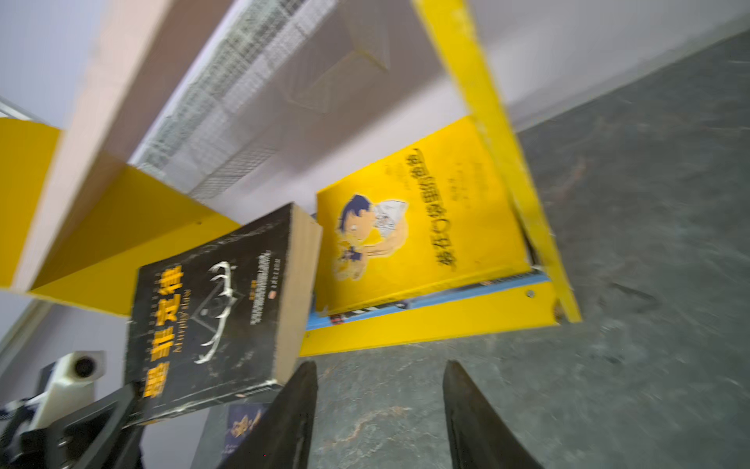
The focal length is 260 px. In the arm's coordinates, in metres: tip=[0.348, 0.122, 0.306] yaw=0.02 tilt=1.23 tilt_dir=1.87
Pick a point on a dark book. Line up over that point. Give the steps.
Dark book: at (222, 300)
Going straight down, the gripper lands at: (544, 421)
Offset right in the picture ≈ -0.178 m
Offset up in the picture ≈ 0.077 m
Picture right, in the arm's axes = (cos(yaw), sin(yaw)) = (cos(0.02), sin(0.02)) = (1.000, 0.020)
Picture up, in the arm's axes = (-sin(yaw), cos(yaw)) = (-0.020, 1.000)
Move = offset right × picture right + offset up × picture up = -0.178 × (1.000, 0.020) + 0.077 × (-0.020, 1.000) = (-0.180, 0.073) m
Goal = tip + move = (0.348, 0.122) + (-0.180, 0.073) = (0.168, 0.195) m
Length of the move = √((-0.180)² + 0.073²) = 0.194 m
Lined up already (within 0.02 m)? 0.194 ≥ 0.02, so no
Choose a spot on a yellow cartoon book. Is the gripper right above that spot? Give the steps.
Yellow cartoon book: at (418, 220)
Going straight down, the gripper lands at: (544, 421)
Offset right in the picture ≈ -0.019 m
Offset up in the picture ≈ 0.134 m
Picture right, in the arm's axes = (cos(yaw), sin(yaw)) = (cos(0.02), sin(0.02)) = (1.000, 0.020)
Picture up, in the arm's axes = (-sin(yaw), cos(yaw)) = (-0.020, 1.000)
Move = offset right × picture right + offset up × picture up = -0.019 × (1.000, 0.020) + 0.134 × (-0.020, 1.000) = (-0.022, 0.134) m
Goal = tip + move = (0.348, 0.122) + (-0.022, 0.134) = (0.326, 0.256) m
Length of the move = √((-0.022)² + 0.134²) = 0.136 m
Lined up (within 0.02 m)? 0.136 ≥ 0.02, so no
